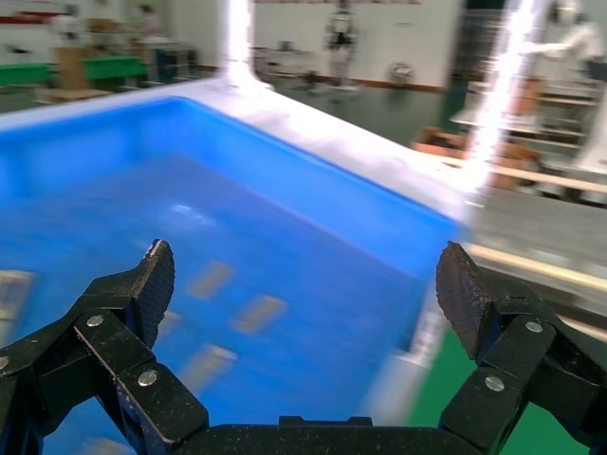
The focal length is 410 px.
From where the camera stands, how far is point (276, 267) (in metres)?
0.363

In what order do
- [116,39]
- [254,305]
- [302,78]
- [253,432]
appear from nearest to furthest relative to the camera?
[253,432], [254,305], [116,39], [302,78]

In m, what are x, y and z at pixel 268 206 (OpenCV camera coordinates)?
(-0.038, -0.023, 0.447)

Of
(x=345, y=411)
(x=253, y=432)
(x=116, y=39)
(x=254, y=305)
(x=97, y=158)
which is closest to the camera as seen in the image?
(x=253, y=432)

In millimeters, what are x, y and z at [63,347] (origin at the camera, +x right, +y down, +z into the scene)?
(-60, 30, 100)

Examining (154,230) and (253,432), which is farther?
(154,230)

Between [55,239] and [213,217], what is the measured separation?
14.0 cm

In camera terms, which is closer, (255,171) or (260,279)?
(260,279)

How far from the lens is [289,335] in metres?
0.301

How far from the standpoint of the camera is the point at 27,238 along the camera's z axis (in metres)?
0.328

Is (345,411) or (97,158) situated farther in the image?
(97,158)

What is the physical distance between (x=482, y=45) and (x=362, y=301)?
5968 millimetres

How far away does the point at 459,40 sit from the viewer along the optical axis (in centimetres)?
535.5

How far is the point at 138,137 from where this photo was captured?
0.446 metres

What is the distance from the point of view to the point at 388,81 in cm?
573.3

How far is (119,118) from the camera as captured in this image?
41.7 centimetres

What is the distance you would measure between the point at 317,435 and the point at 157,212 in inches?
14.08

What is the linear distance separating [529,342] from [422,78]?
19.843ft

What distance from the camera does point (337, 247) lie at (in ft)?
1.341

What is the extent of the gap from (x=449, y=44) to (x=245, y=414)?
601.6 centimetres

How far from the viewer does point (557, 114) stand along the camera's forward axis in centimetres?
343.2

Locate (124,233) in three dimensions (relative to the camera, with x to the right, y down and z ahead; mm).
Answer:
(-159, 6, 358)

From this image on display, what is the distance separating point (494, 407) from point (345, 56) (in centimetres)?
600.9
